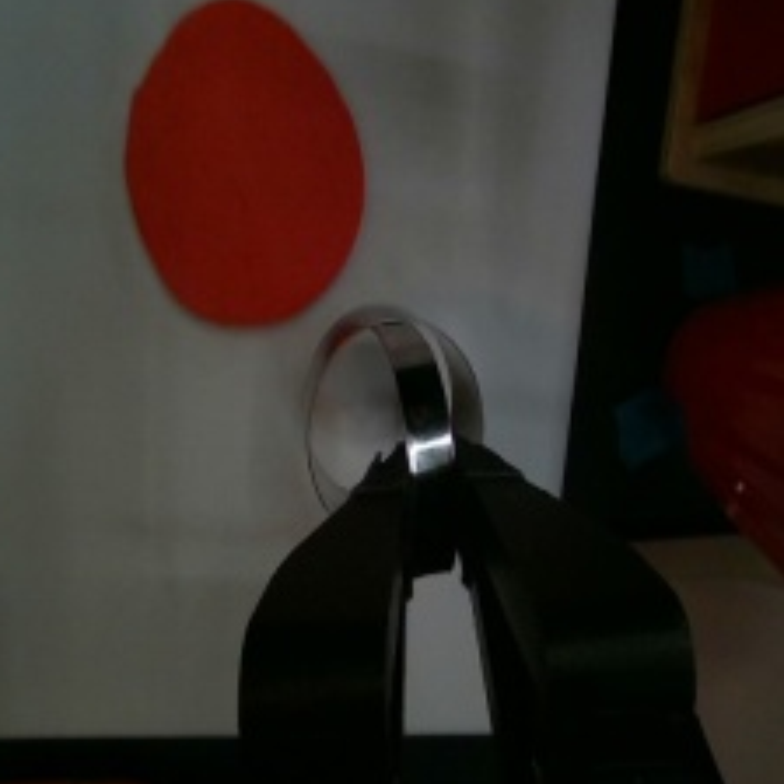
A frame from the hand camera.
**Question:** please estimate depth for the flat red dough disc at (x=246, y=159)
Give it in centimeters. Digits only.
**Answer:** 22.0

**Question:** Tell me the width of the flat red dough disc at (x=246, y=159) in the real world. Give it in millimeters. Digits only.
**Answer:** 92

